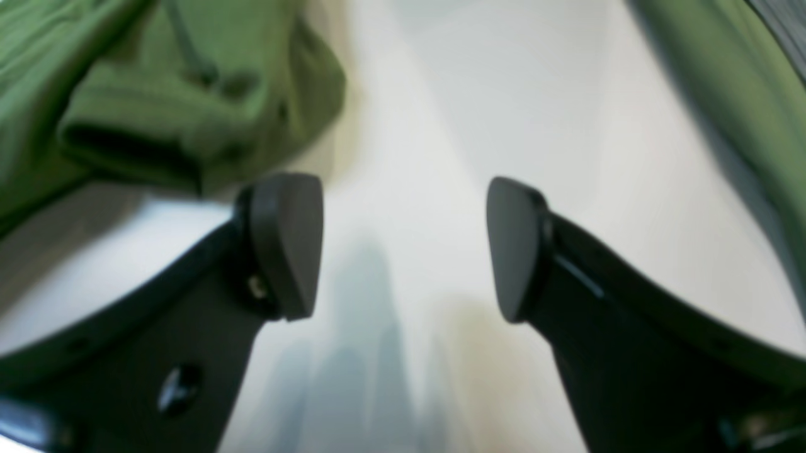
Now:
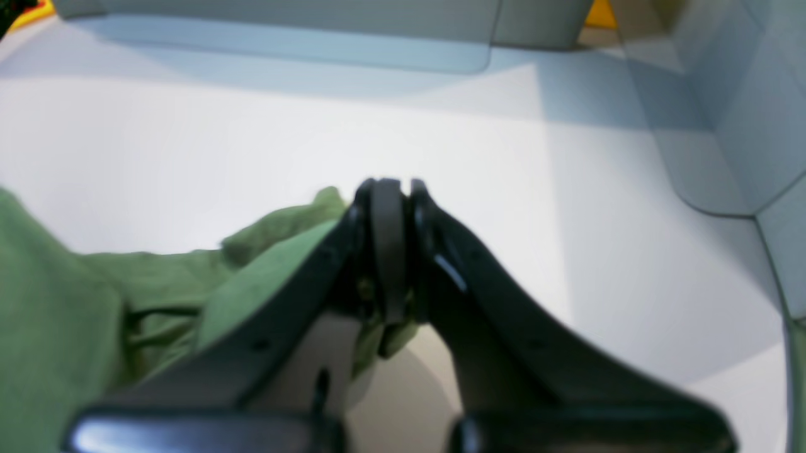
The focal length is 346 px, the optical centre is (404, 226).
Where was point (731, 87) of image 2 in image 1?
out of view
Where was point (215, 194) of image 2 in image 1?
out of view
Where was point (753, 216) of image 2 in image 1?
out of view
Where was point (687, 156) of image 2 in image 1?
out of view
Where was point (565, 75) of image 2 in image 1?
out of view
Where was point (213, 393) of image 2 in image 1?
on the gripper
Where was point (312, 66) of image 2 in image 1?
out of view
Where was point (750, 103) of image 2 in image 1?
out of view
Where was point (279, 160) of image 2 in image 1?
out of view
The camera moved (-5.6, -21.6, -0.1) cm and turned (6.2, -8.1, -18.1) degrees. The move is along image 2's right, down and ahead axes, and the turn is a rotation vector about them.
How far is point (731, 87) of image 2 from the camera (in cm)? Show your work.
Same point in image 1: out of view, so can't triangulate
Estimated depth ≈ 33.9 cm
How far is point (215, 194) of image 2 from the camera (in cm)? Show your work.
Same point in image 1: out of view, so can't triangulate
Estimated depth ≈ 34.5 cm
